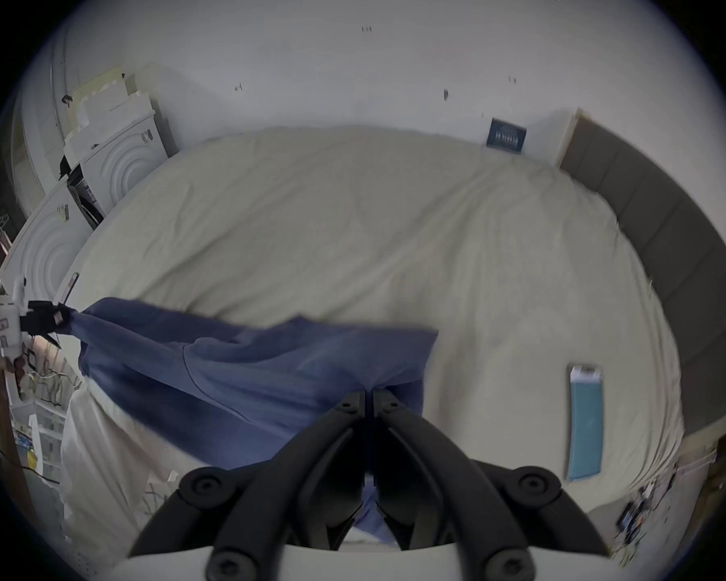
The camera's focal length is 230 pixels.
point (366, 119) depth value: 858 millimeters.
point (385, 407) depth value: 86 millimeters.
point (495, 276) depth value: 307 millimeters.
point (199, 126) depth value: 894 millimeters.
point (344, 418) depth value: 81 millimeters.
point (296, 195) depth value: 438 millimeters.
